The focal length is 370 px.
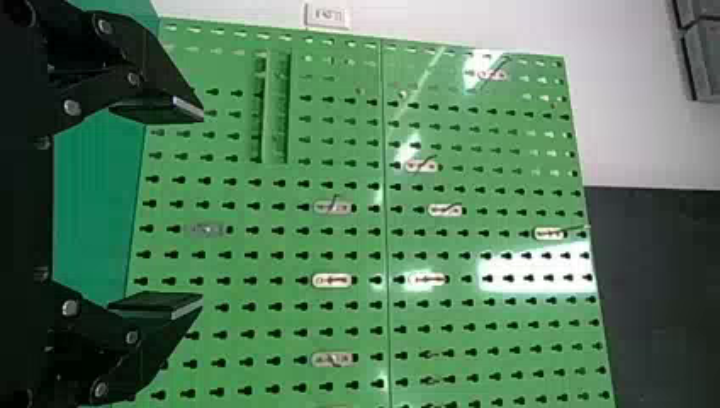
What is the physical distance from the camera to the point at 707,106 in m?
1.30

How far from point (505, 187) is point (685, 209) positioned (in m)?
0.62

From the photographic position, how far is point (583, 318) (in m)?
0.90

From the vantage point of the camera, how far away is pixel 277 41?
3.047ft

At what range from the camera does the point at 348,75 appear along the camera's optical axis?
941 millimetres

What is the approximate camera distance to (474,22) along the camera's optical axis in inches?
47.64

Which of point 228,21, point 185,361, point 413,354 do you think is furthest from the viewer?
point 228,21

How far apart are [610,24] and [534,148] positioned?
0.73 m

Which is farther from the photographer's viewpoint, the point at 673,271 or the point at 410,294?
the point at 673,271

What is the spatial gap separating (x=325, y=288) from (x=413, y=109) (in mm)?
500

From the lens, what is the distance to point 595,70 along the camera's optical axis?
1.25 meters

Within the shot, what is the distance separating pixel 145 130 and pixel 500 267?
891mm

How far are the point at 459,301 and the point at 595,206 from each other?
524mm

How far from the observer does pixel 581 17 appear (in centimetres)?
129.0

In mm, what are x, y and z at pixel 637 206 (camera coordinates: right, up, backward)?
(817, 0, -1065)

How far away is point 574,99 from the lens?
121.4 centimetres

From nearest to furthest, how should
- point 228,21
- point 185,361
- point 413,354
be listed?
point 185,361 < point 413,354 < point 228,21

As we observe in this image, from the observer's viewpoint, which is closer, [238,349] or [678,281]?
[238,349]

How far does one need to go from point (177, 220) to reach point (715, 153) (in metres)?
1.71

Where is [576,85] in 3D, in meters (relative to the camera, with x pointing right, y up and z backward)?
(0.734, 0.407, -1.227)

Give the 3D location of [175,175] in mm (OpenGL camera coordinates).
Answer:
(-411, 68, -818)

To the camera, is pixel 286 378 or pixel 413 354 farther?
pixel 413 354

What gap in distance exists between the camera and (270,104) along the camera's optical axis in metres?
0.89
